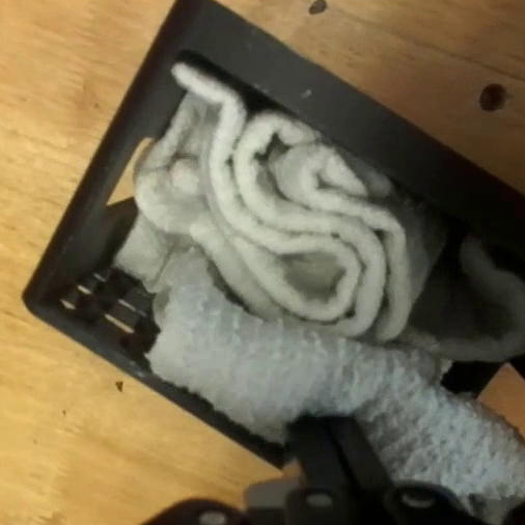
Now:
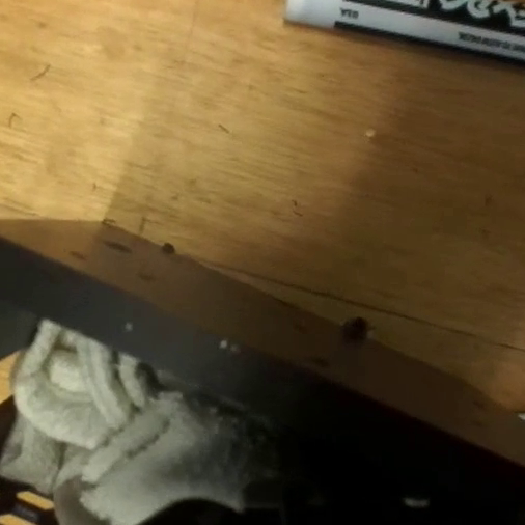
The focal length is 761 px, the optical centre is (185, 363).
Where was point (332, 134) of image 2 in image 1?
out of view
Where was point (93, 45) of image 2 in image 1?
out of view
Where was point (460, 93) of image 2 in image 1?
out of view
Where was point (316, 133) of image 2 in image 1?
out of view
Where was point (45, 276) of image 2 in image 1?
moved
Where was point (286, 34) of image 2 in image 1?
out of view
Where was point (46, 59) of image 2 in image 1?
out of view
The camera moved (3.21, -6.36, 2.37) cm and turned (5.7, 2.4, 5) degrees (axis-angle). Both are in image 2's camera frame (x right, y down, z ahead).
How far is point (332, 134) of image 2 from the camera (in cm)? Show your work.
In image 1: out of view, so can't triangulate
Depth by eye ≈ 24.5 cm
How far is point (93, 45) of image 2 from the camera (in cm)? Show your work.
In image 1: out of view, so can't triangulate
Depth by eye ≈ 24.6 cm
